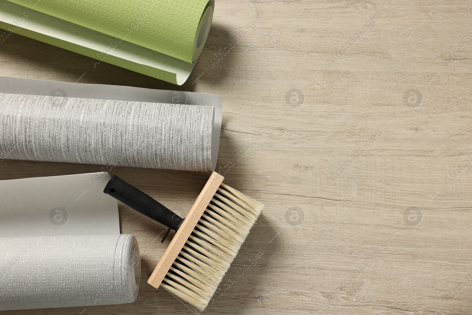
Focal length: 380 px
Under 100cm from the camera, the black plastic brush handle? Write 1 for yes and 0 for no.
1

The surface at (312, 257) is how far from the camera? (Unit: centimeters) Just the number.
56.7

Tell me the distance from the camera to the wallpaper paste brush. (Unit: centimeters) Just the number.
51.7

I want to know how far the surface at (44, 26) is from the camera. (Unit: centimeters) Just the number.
53.9

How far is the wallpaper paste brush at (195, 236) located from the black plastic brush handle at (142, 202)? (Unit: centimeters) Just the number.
8.4

